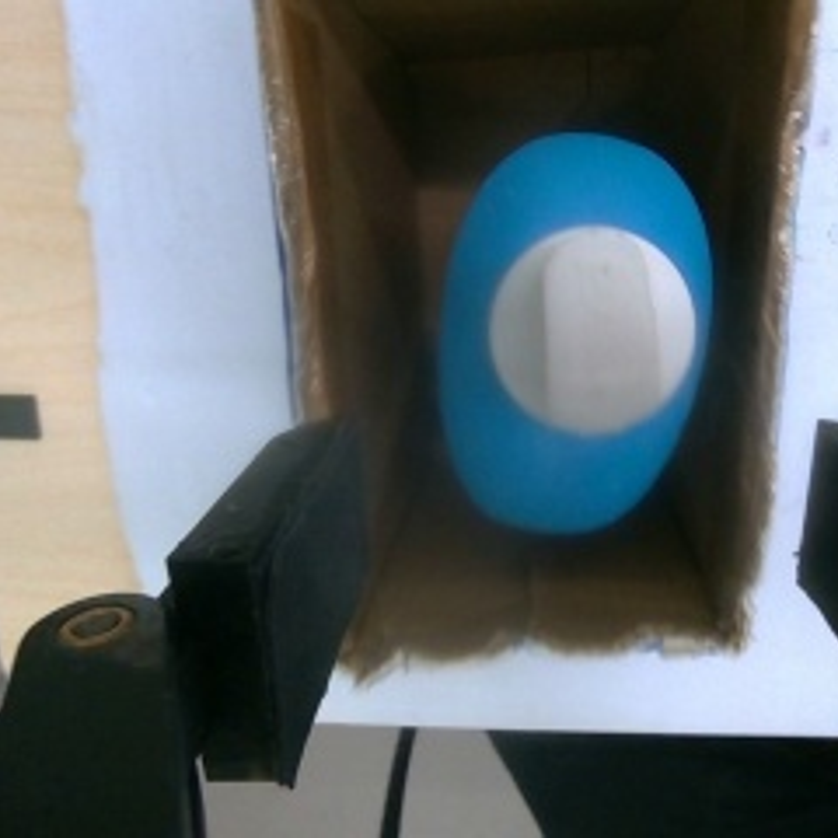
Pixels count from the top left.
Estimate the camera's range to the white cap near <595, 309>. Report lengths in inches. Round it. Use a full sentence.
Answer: Looking through the camera, the white cap near <595, 309> is about 4 in away.
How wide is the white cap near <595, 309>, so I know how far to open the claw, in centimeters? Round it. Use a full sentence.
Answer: The physical width of the white cap near <595, 309> comes out to 3 cm.
